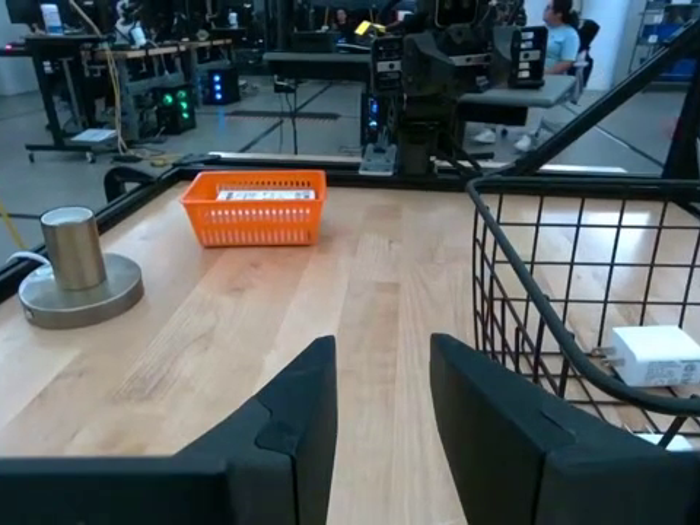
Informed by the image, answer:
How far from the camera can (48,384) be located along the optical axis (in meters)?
0.311

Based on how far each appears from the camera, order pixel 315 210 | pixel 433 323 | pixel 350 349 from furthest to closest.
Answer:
pixel 315 210
pixel 433 323
pixel 350 349

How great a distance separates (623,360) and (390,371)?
144mm

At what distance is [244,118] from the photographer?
4.462m

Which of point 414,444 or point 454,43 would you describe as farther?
point 454,43

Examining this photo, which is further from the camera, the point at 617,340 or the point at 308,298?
the point at 308,298

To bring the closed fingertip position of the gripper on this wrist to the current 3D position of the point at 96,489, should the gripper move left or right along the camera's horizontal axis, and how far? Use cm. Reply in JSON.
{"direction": "left", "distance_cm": 2.6}

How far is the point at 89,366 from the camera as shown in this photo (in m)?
0.328

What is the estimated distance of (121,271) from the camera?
0.418 m

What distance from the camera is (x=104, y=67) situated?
365.0cm

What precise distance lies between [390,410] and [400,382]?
0.090 feet

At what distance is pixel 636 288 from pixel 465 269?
155 mm

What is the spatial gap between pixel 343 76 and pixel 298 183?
0.808 metres

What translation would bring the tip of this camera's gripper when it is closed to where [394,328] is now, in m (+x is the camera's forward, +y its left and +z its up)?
(0.269, -0.028, -0.033)

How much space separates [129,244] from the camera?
51.5 cm

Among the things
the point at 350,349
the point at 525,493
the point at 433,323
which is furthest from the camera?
the point at 433,323

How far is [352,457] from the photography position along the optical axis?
26.4cm

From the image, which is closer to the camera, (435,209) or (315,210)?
(315,210)

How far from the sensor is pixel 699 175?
0.627m

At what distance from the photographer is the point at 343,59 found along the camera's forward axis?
125.3 centimetres

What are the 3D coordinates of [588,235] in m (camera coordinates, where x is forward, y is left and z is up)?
(0.550, -0.275, 0.031)

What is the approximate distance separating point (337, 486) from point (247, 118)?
4554 mm

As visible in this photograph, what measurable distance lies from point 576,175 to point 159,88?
3938mm

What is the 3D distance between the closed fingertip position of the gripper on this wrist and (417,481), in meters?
0.173

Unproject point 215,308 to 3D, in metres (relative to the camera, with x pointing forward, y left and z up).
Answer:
(0.401, 0.116, -0.039)

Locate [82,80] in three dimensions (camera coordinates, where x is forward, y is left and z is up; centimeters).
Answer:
(366.6, 212.1, 144.0)

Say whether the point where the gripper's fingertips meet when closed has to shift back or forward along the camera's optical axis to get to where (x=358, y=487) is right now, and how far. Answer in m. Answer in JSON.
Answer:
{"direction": "forward", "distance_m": 0.137}
